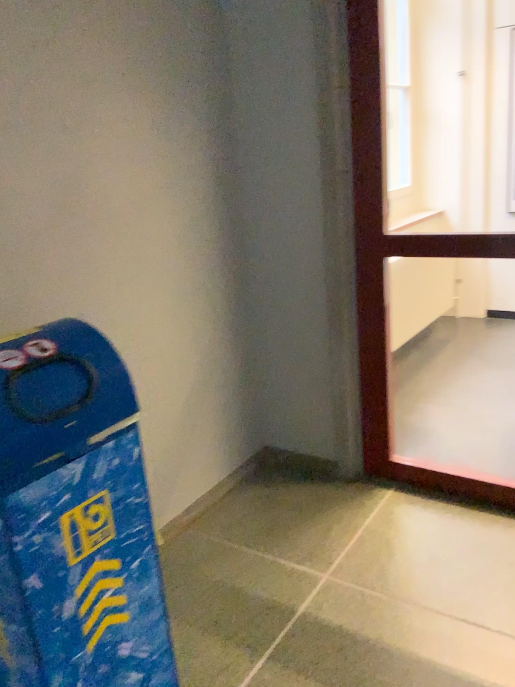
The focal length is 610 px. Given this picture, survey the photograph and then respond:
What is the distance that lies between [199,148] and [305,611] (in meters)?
1.77

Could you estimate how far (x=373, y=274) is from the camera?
2.41m

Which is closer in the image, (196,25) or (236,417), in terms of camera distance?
(196,25)

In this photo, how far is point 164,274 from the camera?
234cm

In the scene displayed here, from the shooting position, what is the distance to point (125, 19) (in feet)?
6.66

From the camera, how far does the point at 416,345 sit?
4453 mm

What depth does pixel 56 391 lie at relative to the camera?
1.31 m

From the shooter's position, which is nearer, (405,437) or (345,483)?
(345,483)

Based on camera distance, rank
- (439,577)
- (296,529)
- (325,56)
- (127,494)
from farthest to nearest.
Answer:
(296,529) → (325,56) → (439,577) → (127,494)

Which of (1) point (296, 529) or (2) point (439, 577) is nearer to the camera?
(2) point (439, 577)

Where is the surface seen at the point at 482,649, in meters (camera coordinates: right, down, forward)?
(0.66, 0.89, 1.80)

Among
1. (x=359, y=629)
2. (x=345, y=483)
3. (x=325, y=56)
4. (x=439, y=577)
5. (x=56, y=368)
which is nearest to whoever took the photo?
(x=56, y=368)

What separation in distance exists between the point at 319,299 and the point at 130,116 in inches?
41.4

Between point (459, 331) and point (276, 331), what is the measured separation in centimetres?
257

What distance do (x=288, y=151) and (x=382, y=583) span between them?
1.66m

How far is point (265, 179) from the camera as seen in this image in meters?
2.55

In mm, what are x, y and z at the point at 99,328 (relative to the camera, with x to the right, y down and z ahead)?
(-541, -51, 2084)

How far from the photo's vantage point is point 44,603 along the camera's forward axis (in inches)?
51.4

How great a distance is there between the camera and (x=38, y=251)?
72.7 inches

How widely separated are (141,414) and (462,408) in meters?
1.92

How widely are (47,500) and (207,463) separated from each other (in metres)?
1.45

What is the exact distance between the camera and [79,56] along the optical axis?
1885 mm

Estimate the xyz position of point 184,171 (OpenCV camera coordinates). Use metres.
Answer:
(-0.29, -0.68, 2.39)
